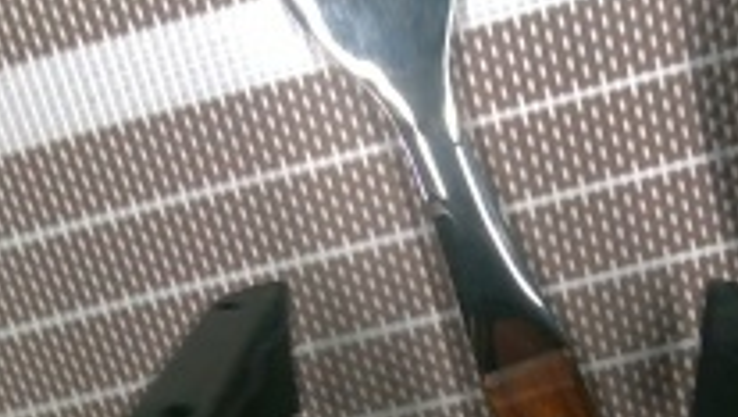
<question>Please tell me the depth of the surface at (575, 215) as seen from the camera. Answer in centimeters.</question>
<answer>Roughly 10.9 cm</answer>
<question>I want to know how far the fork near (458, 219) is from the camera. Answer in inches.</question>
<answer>Roughly 4.3 in</answer>
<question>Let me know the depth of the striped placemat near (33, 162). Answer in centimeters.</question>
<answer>Roughly 11.6 cm</answer>
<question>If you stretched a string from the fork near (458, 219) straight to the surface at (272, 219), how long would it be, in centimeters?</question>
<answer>Roughly 2.7 cm</answer>
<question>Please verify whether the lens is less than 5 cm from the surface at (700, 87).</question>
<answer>Nope</answer>
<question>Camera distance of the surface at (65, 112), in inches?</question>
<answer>Roughly 4.5 in</answer>
